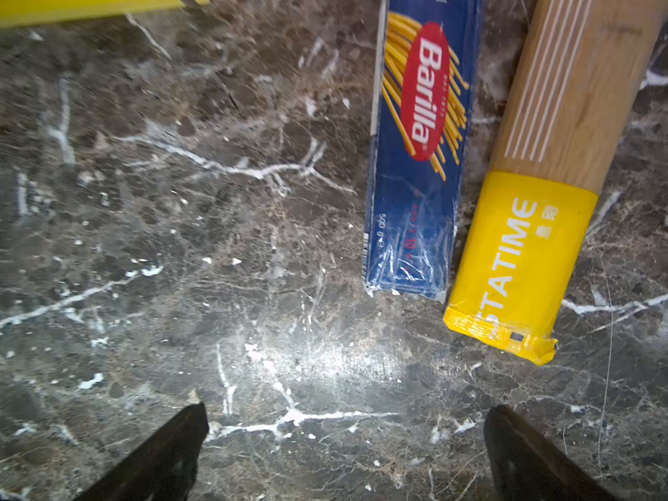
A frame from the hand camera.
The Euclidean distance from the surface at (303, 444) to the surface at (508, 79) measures 14.0 inches.
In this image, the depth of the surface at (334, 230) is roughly 9.8 inches.
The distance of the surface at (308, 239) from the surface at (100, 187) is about 8.1 inches.
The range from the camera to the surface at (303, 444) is 10.7 inches.
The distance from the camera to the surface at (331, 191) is 9.8 inches.
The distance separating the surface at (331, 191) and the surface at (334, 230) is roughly 1.3 inches.
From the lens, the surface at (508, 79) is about 8.8 inches away.
